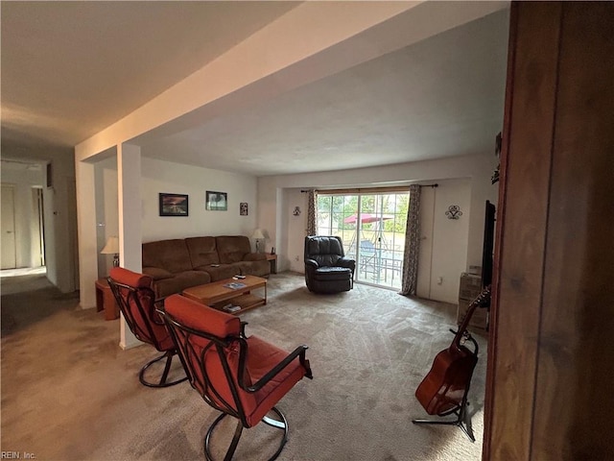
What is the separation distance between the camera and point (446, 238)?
171 inches

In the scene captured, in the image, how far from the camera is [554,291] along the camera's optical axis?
710 mm

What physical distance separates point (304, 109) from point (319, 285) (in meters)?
3.09

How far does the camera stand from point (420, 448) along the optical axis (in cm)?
162

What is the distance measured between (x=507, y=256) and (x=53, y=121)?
3.71 m

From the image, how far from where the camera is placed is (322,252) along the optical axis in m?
5.17

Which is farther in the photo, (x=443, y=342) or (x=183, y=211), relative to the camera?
(x=183, y=211)

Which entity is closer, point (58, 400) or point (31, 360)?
point (58, 400)

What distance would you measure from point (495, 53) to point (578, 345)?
1.41 metres

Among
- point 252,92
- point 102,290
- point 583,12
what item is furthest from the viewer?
point 102,290

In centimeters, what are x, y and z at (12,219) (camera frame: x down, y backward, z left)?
(-24, -586, 652)

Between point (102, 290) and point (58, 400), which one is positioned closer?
point (58, 400)

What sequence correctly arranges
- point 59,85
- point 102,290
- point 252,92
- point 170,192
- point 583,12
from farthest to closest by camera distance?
point 170,192 → point 102,290 → point 59,85 → point 252,92 → point 583,12

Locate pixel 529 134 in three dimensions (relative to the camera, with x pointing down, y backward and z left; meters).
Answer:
(-0.26, -0.71, -0.60)

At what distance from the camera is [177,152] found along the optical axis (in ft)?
12.8

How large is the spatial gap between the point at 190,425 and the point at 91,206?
11.0ft

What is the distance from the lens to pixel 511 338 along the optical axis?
29.6 inches

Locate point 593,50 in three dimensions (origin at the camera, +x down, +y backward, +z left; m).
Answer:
(-0.44, -0.65, -0.71)

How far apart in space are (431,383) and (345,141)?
8.08 feet

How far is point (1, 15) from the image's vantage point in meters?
1.13

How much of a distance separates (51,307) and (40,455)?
304 cm

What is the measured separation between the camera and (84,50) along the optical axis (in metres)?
1.39

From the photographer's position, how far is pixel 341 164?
4.51m
